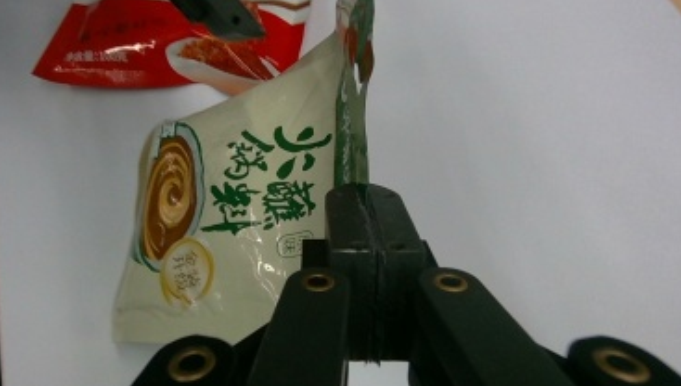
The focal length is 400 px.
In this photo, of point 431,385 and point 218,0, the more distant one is point 218,0.
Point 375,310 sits 80 mm from the camera.
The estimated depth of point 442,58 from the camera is 283 mm.
